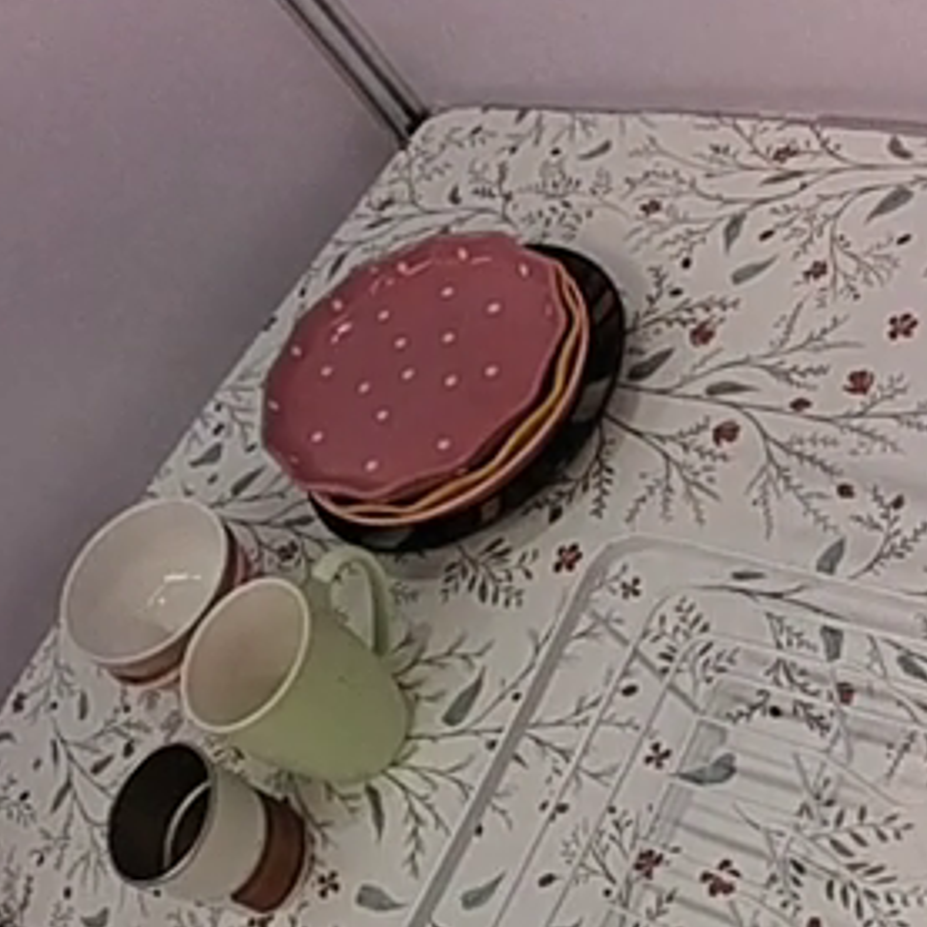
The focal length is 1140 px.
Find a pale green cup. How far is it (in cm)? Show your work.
Pixel: (316, 684)
Edges: (181, 693), (379, 659)
Apparent span = √((379 − 181)² + (693 − 659)²) = 201 px
Actual span ≈ 10.0 cm
Depth = focal length × actual span / apparent span = 1140 × 10.0 / 201 = 56.7 cm
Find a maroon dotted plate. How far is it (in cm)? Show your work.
Pixel: (413, 366)
Edges: (292, 474), (538, 258)
Apparent span = √((538 − 292)² + (474 − 258)²) = 327 px
Actual span ≈ 19.1 cm
Depth = focal length × actual span / apparent span = 1140 × 19.1 / 327 = 66.6 cm
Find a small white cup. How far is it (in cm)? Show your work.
Pixel: (152, 573)
Edges: (95, 658), (203, 509)
Apparent span = √((203 − 95)² + (658 − 509)²) = 184 px
Actual span ≈ 11.1 cm
Depth = focal length × actual span / apparent span = 1140 × 11.1 / 184 = 68.8 cm
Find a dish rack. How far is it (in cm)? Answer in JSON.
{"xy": [814, 841], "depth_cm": 44.4}
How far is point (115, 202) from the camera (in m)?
0.821
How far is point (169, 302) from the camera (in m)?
0.876
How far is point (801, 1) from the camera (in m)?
0.598
